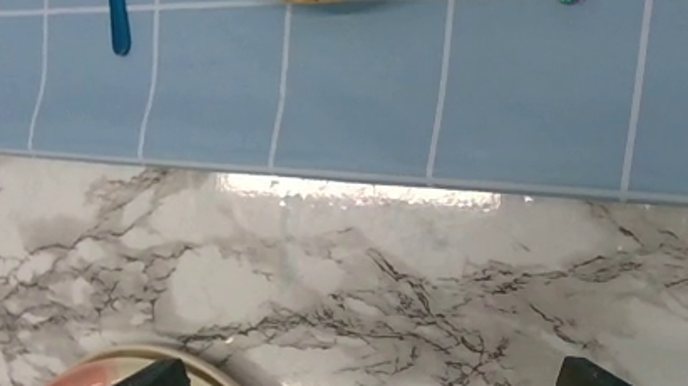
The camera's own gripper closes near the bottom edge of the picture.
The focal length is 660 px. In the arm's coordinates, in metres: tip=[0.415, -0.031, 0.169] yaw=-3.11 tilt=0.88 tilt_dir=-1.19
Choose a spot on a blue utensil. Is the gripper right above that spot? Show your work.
Blue utensil: pixel (118, 7)
Going straight down, the gripper lands at: (515, 312)
Error right in the picture ~ -0.216 m
Error up in the picture ~ 0.163 m
Picture right, in the arm's axes = (cos(yaw), sin(yaw)) = (cos(-3.11), sin(-3.11)) = (-1.000, -0.032)
Picture up, in the arm's axes = (-sin(yaw), cos(yaw)) = (0.032, -1.000)
Move = error right * picture right + error up * picture up = -0.216 * (-1.000, -0.032) + 0.163 * (0.032, -1.000) = (0.221, -0.156) m
Goal = tip + move = (0.415, -0.031) + (0.221, -0.156) = (0.636, -0.187) m
Length of the move = sqrt(0.221**2 + (-0.156)**2) = 0.271 m
Lined up (within 0.02 m)? 0.271 >= 0.02, so no
